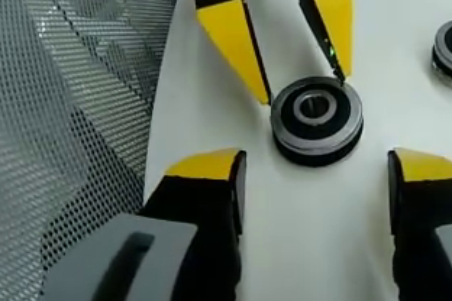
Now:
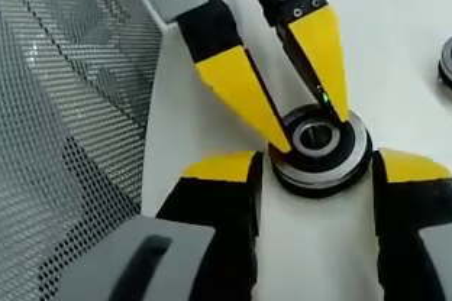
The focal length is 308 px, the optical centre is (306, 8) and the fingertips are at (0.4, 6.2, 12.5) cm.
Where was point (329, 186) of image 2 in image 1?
[325, 153]
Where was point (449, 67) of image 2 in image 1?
[442, 51]
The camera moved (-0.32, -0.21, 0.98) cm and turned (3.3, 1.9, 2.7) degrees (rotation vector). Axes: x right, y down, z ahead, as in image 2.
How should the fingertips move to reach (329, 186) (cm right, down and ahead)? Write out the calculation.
In image 1: (325, 153)
Lens distortion: too large to triangulate
Estimated depth ≈ 10.4 cm
Right of the camera ≈ 0.9 cm
Down from the camera ≈ 6.9 cm
From the fingertips = (right, down, depth) − fingertips = (0.9, 6.9, 10.4) − (0.4, 6.2, 12.5) = (0.5, 0.7, -2.1) cm
Is that point where the fingertips would close? yes
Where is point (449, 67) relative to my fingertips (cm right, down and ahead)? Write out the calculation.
In image 1: (442, 51)
Lens distortion: too large to triangulate
Estimated depth ≈ 13.9 cm
Right of the camera ≈ 7.1 cm
Down from the camera ≈ 2.9 cm
From the fingertips = (right, down, depth) − fingertips = (7.1, 2.9, 13.9) − (0.4, 6.2, 12.5) = (6.7, -3.3, 1.4) cm
Is that point where the fingertips would close? no
